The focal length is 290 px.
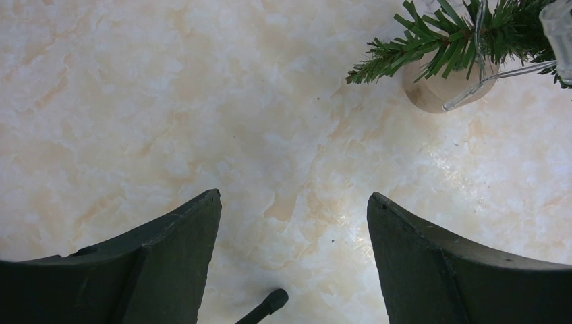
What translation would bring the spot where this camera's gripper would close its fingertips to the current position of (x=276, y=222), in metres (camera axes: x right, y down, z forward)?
(-0.015, 0.048, 0.176)

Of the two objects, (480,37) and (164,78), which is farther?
(164,78)

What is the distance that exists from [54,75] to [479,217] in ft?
1.687

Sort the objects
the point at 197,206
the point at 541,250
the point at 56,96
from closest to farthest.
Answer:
the point at 197,206 < the point at 541,250 < the point at 56,96

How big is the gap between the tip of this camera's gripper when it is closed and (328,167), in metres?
0.181

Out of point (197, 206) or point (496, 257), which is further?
point (197, 206)

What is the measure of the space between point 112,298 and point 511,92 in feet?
1.295

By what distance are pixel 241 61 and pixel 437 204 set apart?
271 mm

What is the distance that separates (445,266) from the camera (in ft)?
0.236

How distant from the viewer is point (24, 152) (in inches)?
13.39

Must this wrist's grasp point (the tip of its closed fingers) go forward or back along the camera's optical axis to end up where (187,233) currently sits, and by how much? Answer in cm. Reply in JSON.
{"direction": "back", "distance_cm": 4.4}

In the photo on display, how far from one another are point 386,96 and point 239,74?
0.547ft

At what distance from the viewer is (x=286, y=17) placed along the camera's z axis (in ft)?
1.087

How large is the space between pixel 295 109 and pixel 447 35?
0.206 meters

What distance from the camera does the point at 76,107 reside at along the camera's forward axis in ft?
1.112

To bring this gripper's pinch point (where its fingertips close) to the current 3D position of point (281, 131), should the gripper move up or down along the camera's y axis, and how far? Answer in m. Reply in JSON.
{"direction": "up", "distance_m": 0.053}

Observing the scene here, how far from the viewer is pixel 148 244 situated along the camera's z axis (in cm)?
8.2

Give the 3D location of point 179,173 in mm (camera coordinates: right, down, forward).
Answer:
(-127, 13, 332)

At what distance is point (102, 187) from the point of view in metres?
0.335

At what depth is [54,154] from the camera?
338 mm

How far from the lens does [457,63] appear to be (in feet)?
0.424

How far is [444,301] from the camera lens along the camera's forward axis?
0.072 m

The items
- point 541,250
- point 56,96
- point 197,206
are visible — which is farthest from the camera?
point 56,96

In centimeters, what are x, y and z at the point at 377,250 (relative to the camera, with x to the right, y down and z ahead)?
(3.9, 4.0, 13.1)

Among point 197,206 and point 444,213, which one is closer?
point 197,206

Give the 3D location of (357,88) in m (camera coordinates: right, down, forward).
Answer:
(0.075, -0.082, 0.326)

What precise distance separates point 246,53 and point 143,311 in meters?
0.304
